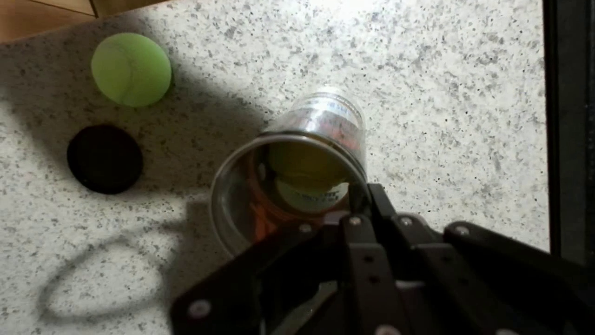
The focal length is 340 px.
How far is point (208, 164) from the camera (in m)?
0.386
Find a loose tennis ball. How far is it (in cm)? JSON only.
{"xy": [132, 70], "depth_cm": 29.6}
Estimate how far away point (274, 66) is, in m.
0.359
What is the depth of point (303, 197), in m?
0.212
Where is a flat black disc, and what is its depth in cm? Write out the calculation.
Pixel: (104, 159)
Edges: (81, 131), (129, 187)
Size in the image = √((129 − 81)² + (187 − 131)²) = 74 px
Actual size ≈ 7.7 cm
Depth = focal length × actual size ÷ size in the image = 340 × 7.7 ÷ 74 = 35.4 cm
